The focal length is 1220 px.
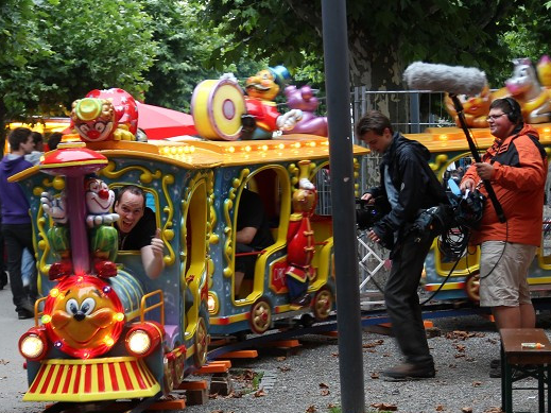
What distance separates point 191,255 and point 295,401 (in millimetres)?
1548

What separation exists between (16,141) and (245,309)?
4352 millimetres

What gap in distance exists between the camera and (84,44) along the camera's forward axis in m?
43.1

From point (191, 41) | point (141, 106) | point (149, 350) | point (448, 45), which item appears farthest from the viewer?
point (191, 41)

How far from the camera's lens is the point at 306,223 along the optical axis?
38.2 ft

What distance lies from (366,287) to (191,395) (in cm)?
503

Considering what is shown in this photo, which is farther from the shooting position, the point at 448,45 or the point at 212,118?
the point at 448,45

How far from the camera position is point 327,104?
8.25m

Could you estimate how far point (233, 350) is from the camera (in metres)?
11.1

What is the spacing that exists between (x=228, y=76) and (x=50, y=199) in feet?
12.0

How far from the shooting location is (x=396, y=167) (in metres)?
9.59

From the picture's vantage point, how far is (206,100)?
36.3 feet

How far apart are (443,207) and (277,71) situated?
3500 millimetres

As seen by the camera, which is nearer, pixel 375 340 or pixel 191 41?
pixel 375 340

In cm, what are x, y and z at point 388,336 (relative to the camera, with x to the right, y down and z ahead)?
(114, 132, 1248)

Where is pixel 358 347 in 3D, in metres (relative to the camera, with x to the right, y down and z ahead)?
(0.55, 0.94, 8.15)

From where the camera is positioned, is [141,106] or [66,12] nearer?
[141,106]

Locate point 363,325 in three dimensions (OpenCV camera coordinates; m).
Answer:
(0.91, 1.23, 12.75)

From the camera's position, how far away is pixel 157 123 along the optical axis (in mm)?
17035

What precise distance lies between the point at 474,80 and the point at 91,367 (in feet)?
11.6

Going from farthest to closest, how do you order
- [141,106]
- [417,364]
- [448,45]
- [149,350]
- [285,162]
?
[141,106] > [448,45] > [285,162] > [417,364] > [149,350]

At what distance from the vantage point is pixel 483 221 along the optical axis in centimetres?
929

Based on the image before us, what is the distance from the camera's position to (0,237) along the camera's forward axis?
16.4 m
